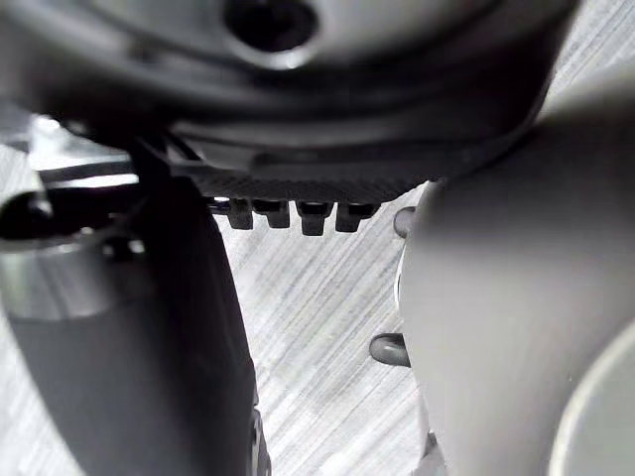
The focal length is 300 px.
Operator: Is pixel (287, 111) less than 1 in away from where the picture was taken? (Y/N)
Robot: N
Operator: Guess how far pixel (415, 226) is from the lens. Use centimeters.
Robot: Around 11.0 cm
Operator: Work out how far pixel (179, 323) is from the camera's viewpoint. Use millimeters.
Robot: Around 61 mm
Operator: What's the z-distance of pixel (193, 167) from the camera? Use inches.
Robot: Around 2.4 in
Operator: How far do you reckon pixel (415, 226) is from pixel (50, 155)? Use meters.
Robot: Around 0.101 m
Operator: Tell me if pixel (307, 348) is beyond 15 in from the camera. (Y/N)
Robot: Y
